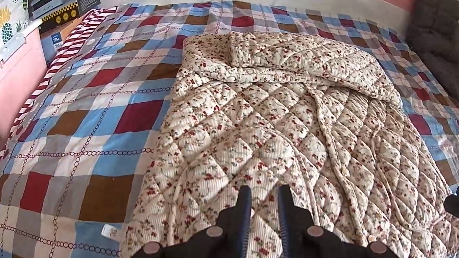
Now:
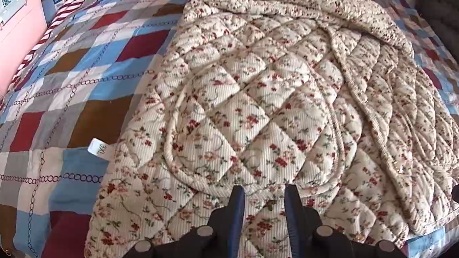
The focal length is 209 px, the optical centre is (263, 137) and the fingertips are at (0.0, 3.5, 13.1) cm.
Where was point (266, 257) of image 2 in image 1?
out of view
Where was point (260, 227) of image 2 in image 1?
out of view
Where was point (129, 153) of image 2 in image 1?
[139, 242]
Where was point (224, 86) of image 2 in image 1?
[214, 180]
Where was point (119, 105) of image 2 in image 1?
[122, 184]
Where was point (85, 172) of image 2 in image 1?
[99, 245]
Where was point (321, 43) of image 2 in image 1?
[308, 114]
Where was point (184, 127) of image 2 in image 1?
[182, 221]
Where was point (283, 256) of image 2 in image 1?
out of view
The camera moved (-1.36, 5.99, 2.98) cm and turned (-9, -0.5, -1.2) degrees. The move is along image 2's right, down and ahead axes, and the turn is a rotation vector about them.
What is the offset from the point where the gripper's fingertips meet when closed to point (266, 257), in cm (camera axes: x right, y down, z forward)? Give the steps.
Same point in image 1: out of view, so can't triangulate
Depth ≈ 13.6 cm
Right of the camera ≈ 0.2 cm
Down from the camera ≈ 8.8 cm
Offset = (right, down, depth) - fingertips = (0.2, 8.8, 13.6) - (0.0, 3.5, 13.1) = (0.2, 5.3, 0.5) cm
Between the fingers? no
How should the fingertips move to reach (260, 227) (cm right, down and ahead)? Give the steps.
Same point in image 1: out of view, so can't triangulate
Depth ≈ 14.3 cm
Right of the camera ≈ -0.2 cm
Down from the camera ≈ 6.6 cm
Offset = (right, down, depth) - fingertips = (-0.2, 6.6, 14.3) - (0.0, 3.5, 13.1) = (-0.2, 3.1, 1.2) cm
Between the fingers? no
